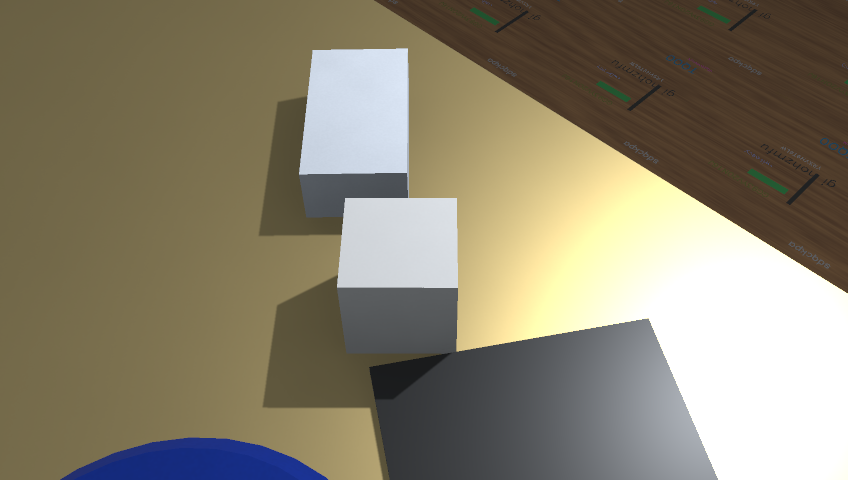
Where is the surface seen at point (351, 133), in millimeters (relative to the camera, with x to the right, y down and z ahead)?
(-26, -38, 327)

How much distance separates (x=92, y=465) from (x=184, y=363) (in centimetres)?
14.0

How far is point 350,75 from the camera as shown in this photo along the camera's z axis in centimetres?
34.7

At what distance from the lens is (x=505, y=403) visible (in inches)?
10.95

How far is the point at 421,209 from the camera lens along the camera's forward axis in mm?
286

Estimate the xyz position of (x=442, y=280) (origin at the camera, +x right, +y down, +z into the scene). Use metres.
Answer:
(0.005, 0.012, 0.268)

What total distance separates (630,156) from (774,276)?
980mm

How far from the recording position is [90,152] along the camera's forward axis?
1.163 feet

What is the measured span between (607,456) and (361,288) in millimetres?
87

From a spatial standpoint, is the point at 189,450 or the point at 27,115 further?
the point at 27,115

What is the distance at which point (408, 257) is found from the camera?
0.273m

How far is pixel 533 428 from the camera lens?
273 mm

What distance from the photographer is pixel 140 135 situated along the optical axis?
36.0 cm

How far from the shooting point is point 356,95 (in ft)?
1.114

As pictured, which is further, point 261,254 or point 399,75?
point 399,75

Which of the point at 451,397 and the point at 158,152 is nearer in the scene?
the point at 451,397

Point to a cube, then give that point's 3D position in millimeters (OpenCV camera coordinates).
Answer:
[399, 275], at (-7, 10, 269)

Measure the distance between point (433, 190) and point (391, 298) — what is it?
7.9cm
